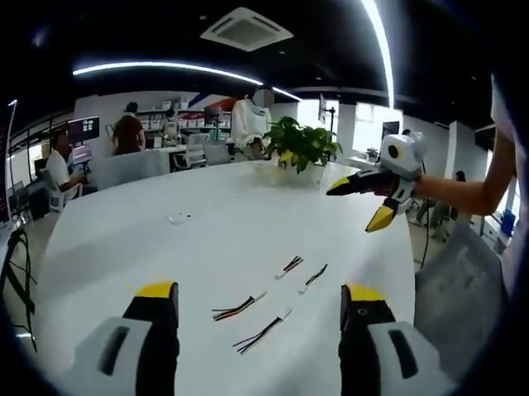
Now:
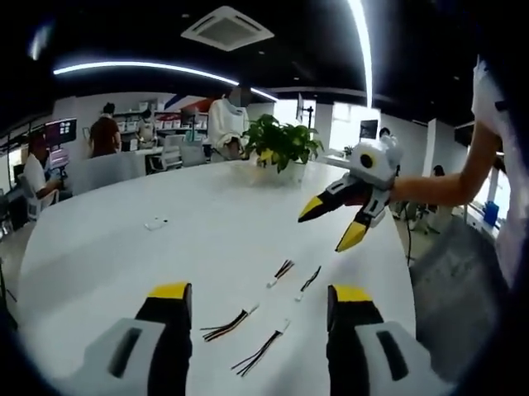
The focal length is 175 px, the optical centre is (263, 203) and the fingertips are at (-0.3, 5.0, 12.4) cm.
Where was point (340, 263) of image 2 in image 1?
[346, 263]
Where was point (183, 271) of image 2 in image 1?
[200, 260]
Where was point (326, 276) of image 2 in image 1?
[331, 274]
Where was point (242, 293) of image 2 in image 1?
[251, 282]
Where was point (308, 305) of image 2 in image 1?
[311, 298]
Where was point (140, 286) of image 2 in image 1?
[157, 274]
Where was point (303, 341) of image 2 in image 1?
[302, 330]
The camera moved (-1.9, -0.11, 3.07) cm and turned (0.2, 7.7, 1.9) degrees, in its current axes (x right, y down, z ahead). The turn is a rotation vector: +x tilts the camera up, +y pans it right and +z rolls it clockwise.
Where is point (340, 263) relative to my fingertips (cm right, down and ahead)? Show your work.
Same point in image 1: (346, 263)
Lens distortion: too large to triangulate
Depth by eye ≈ 32.6 cm
Right of the camera ≈ 16.0 cm
Down from the camera ≈ 12.5 cm
From the fingertips = (right, down, depth) - fingertips = (16.0, 12.5, 32.6) - (-0.3, 5.0, 12.4) = (16.3, 7.5, 20.2) cm
Between the fingers? no
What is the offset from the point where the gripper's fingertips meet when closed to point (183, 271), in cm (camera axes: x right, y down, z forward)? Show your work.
Same point in image 1: (200, 260)
Lens distortion: too large to triangulate
Depth by eye ≈ 27.2 cm
Right of the camera ≈ -14.4 cm
Down from the camera ≈ 12.0 cm
From the fingertips = (right, down, depth) - fingertips = (-14.4, 12.0, 27.2) - (-0.3, 5.0, 12.4) = (-14.1, 7.0, 14.8) cm
Between the fingers? no
